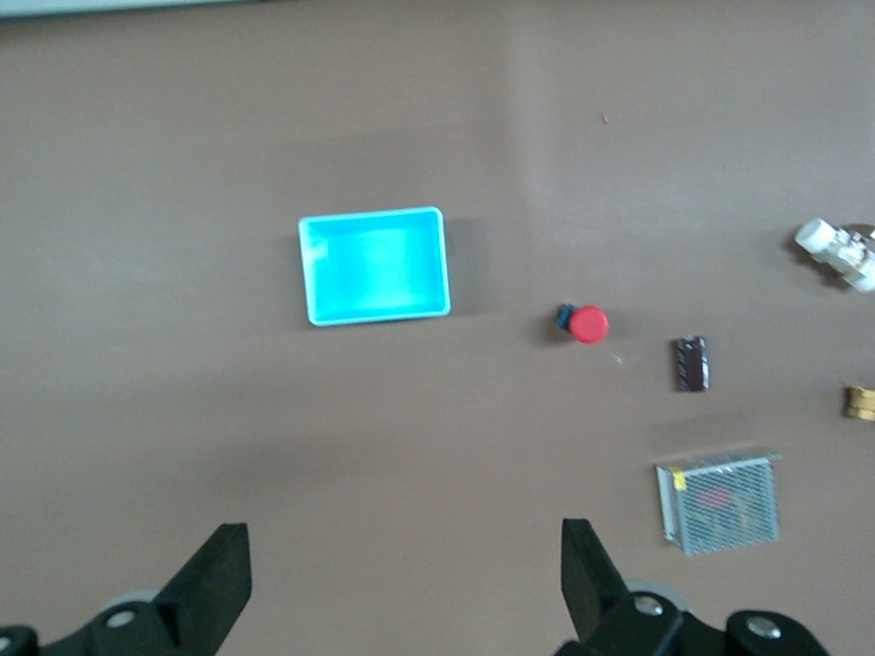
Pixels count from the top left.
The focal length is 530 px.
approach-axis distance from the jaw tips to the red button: 0.378 meters
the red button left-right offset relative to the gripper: 0.158 meters right
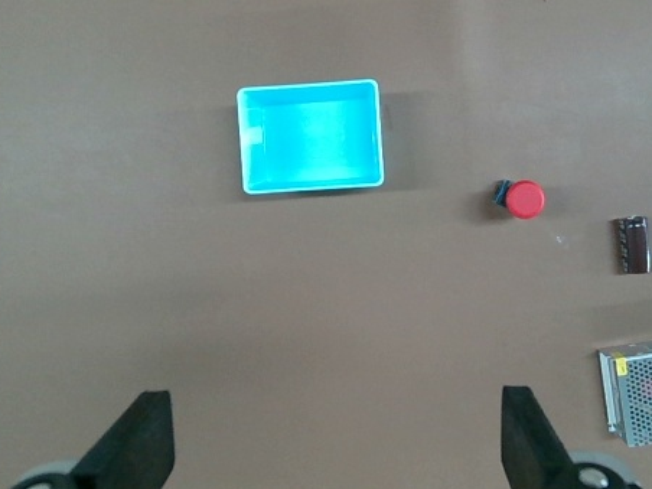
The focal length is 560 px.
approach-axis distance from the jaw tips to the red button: 0.398 meters
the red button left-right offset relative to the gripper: 0.160 meters right
